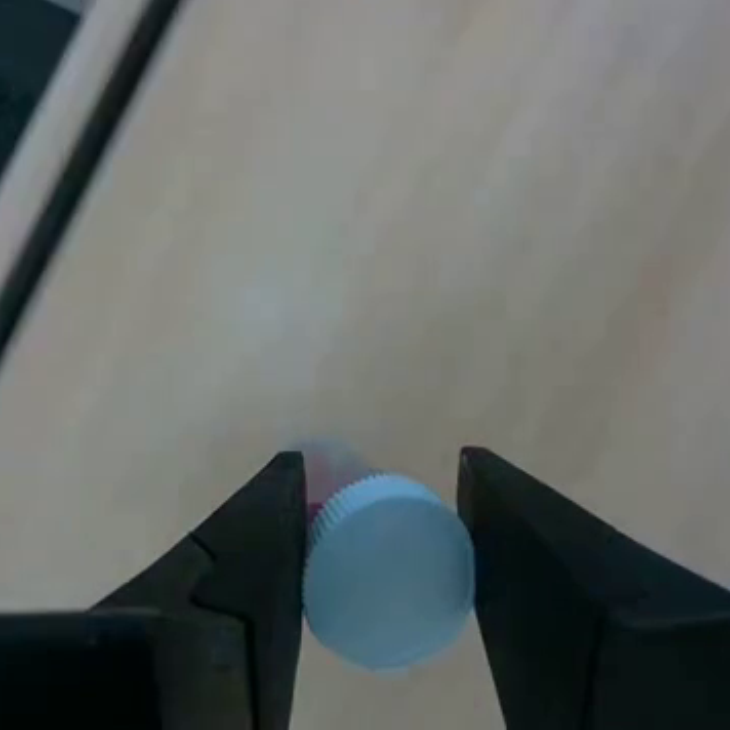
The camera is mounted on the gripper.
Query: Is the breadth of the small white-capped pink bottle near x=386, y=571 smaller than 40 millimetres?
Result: Yes.
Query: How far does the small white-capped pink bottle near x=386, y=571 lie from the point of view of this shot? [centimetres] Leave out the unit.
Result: 9.3
